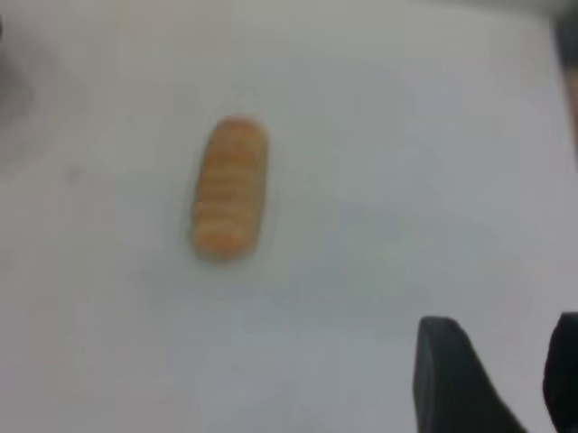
Q: Which of the long bread @ x=230, y=184 and the point at x=512, y=35 is the camera farther from? Answer in JSON.
A: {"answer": "point at x=512, y=35"}
Q: Which of the point at x=94, y=419 and the point at x=71, y=238 is the camera farther from? Answer in JSON.
A: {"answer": "point at x=71, y=238"}
Q: Which of the point at x=285, y=29 and the point at x=26, y=367 is the camera farther from? Answer in JSON.
A: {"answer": "point at x=285, y=29"}
Q: camera to the point at x=248, y=157 distance pls
Measure in cm. Answer in JSON.
A: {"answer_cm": 50.2}
Q: If I'm looking through this camera, how far away is the point at x=63, y=339? Measure in cm. Answer in JSON.
A: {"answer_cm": 44.7}
Q: Judging from the image, how far is the point at x=63, y=339 from the long bread @ x=230, y=184? Measure in cm. Answer in JSON.
A: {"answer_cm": 18.7}
